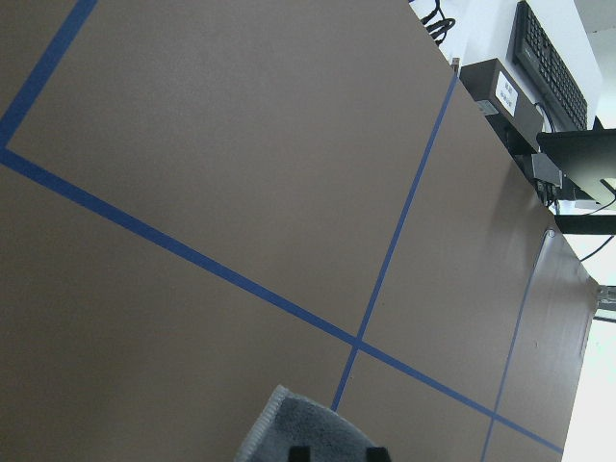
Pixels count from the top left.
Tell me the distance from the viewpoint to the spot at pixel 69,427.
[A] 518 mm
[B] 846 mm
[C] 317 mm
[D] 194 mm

C

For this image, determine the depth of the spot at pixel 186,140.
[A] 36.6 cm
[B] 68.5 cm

A

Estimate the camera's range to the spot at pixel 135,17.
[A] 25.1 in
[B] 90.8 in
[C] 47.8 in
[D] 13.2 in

D

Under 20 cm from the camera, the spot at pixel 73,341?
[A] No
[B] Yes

A

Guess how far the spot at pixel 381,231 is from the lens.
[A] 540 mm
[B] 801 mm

A

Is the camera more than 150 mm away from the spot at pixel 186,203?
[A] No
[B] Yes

B

